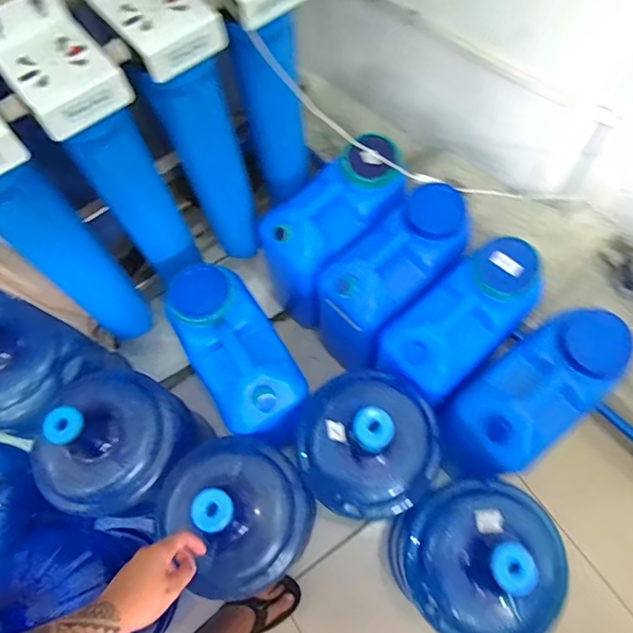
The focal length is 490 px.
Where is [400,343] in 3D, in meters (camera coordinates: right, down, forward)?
(0.153, 0.049, 0.875)

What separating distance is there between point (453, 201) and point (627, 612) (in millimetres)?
882

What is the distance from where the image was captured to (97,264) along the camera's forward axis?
1.084 meters

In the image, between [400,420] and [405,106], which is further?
[405,106]

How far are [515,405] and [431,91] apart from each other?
906 mm

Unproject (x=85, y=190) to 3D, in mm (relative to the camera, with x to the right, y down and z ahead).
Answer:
(-428, -234, 917)

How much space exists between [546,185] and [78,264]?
3.433 ft

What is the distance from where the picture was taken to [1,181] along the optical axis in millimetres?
625

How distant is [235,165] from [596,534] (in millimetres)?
1049

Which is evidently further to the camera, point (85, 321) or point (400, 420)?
point (85, 321)

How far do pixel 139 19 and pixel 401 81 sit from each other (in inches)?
32.28

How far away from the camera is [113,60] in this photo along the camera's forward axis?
0.632 metres

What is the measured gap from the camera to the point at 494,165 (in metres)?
1.158

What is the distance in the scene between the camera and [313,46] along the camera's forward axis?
1223 millimetres

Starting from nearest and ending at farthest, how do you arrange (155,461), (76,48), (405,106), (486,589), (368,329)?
(76,48) < (486,589) < (155,461) < (368,329) < (405,106)

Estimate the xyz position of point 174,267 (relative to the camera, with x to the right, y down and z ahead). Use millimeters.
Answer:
(-289, -99, 1004)

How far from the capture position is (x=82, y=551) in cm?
76.6

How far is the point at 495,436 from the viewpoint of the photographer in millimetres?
790

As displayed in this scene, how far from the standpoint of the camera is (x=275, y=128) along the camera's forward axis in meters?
0.924

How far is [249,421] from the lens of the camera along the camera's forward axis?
83.4 centimetres

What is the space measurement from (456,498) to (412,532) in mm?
92

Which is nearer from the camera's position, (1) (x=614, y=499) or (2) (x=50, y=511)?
(2) (x=50, y=511)

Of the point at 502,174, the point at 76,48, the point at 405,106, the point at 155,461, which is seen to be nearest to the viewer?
the point at 76,48
